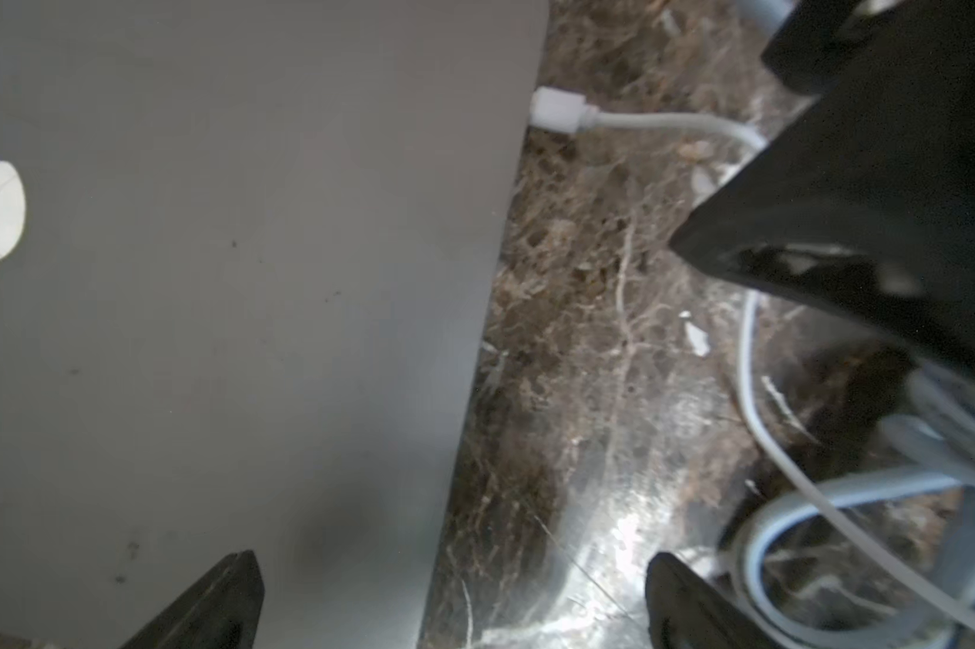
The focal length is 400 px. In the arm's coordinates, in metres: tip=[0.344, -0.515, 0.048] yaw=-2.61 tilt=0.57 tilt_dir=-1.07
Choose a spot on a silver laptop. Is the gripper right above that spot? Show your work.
Silver laptop: at (201, 196)
Spot straight below the gripper: (447, 545)
Offset right in the image ~ -0.074 m
Offset up in the image ~ 0.095 m
Image right, in the arm's axes = (cos(yaw), sin(yaw)) = (cos(-2.61), sin(-2.61)) = (-0.862, -0.507)
Image up, in the arm's axes = (-sin(yaw), cos(yaw)) = (0.507, -0.862)
Move = offset right * image right + offset up * image up = -0.074 * (-0.862, -0.507) + 0.095 * (0.507, -0.862) = (0.112, -0.044) m
Target = tip + move = (0.344, -0.515) + (0.112, -0.044) = (0.456, -0.559) m
Distance to move = sqrt(0.112**2 + (-0.044)**2) = 0.120 m
Lined up (within 0.02 m)? 0.120 >= 0.02, so no
